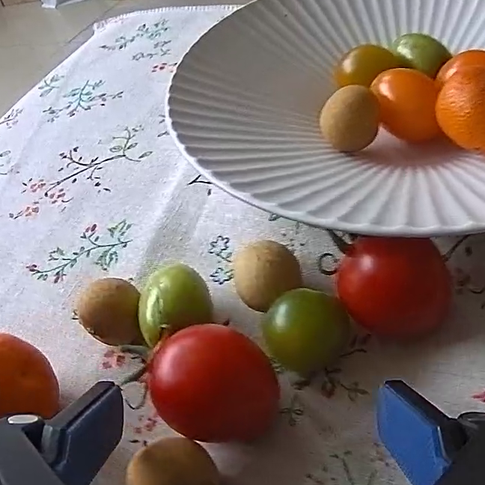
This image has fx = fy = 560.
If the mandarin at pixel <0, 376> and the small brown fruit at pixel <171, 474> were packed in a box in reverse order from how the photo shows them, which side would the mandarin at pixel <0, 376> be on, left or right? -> right
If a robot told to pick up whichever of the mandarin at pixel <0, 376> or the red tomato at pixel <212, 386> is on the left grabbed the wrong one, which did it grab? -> the red tomato
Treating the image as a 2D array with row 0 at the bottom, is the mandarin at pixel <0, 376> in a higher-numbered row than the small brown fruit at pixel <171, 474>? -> yes
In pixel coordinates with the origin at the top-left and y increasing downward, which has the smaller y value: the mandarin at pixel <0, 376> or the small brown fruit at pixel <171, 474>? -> the mandarin
